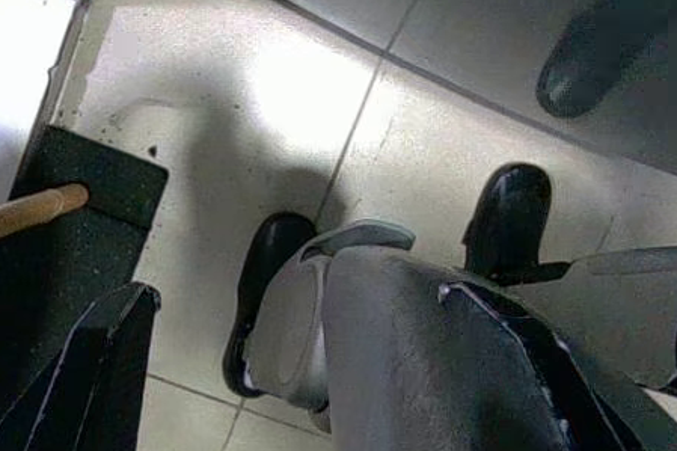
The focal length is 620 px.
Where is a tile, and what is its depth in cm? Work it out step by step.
Pixel: (205, 79)
Opposite edges: (71, 83), (325, 185)
Apparent size = √((325 − 71)² + (185 − 83)²) = 274 px
True size ≈ 26.7 cm
Distance = focal length × true size / apparent size = 620 × 26.7 / 274 = 60.4 cm
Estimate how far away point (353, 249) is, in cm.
30.2
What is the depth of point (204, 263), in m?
0.62
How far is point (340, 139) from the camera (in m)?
0.61
